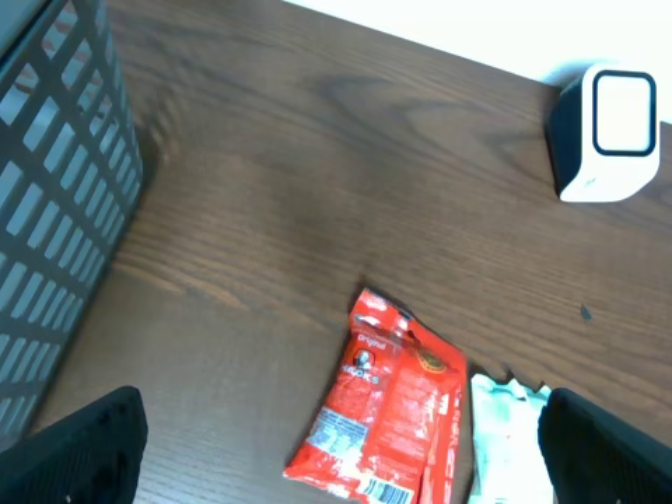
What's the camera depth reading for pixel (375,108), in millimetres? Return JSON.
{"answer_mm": 498}
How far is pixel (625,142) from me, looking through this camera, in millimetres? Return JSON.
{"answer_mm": 446}
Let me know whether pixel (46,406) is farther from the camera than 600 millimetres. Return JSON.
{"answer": false}
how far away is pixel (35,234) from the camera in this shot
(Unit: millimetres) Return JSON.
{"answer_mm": 238}
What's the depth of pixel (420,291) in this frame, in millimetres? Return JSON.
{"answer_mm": 442}
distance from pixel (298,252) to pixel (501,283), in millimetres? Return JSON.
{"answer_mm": 206}
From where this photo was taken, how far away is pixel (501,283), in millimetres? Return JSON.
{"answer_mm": 458}
